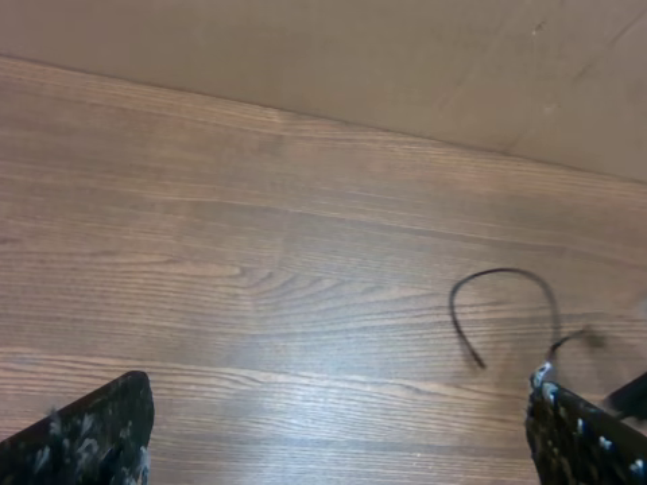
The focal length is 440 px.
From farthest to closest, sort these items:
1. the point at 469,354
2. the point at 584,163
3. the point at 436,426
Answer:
the point at 584,163
the point at 469,354
the point at 436,426

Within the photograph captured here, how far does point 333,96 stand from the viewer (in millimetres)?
629

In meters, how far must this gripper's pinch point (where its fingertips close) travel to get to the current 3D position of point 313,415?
0.444

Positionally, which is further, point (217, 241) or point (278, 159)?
point (278, 159)

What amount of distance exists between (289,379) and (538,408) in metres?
0.454

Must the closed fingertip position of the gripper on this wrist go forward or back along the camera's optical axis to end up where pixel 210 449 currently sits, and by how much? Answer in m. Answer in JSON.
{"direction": "forward", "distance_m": 0.380}

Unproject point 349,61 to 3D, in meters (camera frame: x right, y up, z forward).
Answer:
(0.035, 0.236, 0.570)

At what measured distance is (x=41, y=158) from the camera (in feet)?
1.843

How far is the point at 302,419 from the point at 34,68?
22.90 inches

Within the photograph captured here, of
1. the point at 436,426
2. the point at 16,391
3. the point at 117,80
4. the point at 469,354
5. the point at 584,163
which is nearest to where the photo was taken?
the point at 16,391

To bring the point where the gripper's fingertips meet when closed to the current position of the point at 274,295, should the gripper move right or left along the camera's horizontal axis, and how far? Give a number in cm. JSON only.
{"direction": "left", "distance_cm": 6.5}

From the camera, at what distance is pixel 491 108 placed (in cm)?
62.7

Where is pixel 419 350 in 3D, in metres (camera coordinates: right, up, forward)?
(0.125, -0.140, 0.561)

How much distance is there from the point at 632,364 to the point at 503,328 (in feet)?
0.698

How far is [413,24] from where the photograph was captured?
1.679 ft

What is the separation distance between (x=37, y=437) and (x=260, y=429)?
461mm

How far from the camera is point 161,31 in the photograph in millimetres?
551

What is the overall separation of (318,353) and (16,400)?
31.7cm

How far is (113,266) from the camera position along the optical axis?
1.735ft

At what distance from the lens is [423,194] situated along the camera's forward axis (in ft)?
2.153

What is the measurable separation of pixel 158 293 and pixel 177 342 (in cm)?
6.4

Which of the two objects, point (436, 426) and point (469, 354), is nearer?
point (436, 426)

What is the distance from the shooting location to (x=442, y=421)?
1.744 ft

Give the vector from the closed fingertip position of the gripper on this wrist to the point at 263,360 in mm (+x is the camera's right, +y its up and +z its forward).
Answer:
(-74, -105, 425)

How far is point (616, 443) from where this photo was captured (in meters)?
0.064

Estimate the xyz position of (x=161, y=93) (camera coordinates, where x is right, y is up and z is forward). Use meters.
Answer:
(-0.229, 0.211, 0.633)

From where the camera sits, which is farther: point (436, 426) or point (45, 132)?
point (45, 132)
